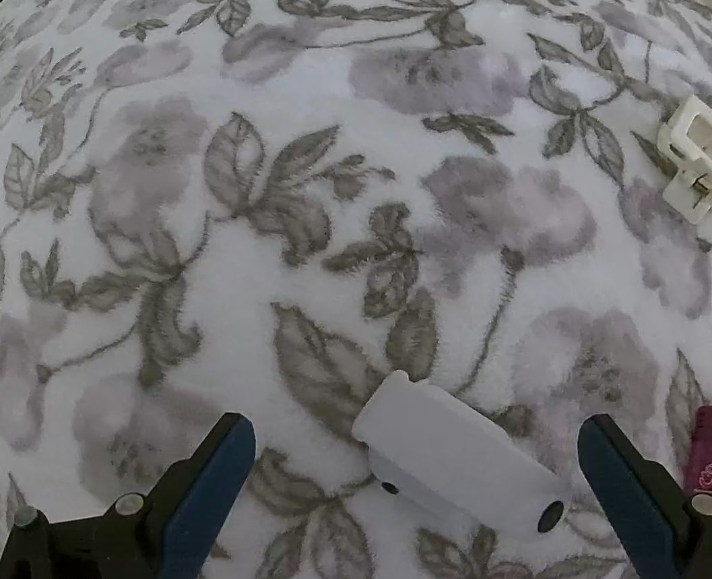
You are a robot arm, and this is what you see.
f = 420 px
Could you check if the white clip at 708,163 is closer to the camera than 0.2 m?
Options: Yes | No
Yes
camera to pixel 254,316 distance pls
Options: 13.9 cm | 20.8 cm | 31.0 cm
13.9 cm
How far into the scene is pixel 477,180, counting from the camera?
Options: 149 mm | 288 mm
149 mm
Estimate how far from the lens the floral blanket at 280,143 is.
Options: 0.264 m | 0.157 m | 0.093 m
0.157 m
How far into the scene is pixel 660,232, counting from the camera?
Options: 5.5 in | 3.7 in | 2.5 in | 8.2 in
5.5 in
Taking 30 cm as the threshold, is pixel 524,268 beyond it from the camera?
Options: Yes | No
No
